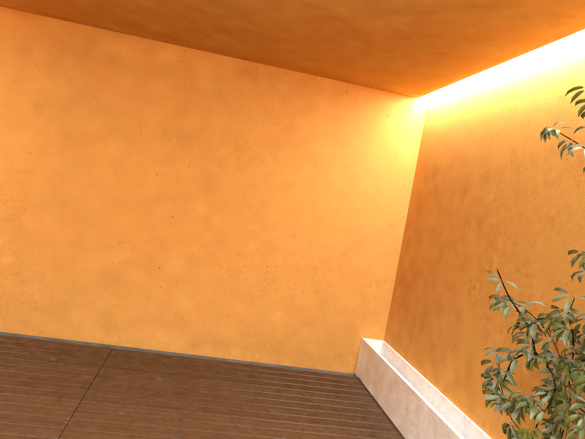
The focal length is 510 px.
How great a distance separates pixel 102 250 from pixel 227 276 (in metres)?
1.24

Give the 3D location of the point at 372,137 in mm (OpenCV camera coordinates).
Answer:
(837, -855, 5284)

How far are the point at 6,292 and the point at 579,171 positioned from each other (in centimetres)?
488

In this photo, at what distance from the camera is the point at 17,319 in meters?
4.85

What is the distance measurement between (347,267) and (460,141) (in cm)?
172

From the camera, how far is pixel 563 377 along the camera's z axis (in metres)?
2.33

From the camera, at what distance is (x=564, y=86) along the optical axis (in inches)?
127

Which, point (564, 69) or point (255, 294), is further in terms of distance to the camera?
point (255, 294)

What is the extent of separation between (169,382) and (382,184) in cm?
284

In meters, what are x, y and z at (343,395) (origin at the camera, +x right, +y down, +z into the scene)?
(0.48, 1.64, 4.73)

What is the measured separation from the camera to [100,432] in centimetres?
331

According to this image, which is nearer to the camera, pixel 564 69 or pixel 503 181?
pixel 564 69

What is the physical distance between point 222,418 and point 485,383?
6.55 feet

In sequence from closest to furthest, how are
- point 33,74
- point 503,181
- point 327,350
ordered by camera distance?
1. point 503,181
2. point 33,74
3. point 327,350

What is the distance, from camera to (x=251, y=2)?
3449 millimetres

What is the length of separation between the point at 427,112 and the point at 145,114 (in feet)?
9.43

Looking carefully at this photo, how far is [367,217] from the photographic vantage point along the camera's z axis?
5337 millimetres

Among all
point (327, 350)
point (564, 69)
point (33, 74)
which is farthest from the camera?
point (327, 350)

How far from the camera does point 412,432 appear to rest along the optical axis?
12.9 feet

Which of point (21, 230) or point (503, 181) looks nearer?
point (503, 181)

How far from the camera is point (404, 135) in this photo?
210 inches

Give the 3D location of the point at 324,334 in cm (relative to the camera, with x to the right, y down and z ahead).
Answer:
(34, 122, 535)

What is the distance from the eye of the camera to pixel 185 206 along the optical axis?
5.03m
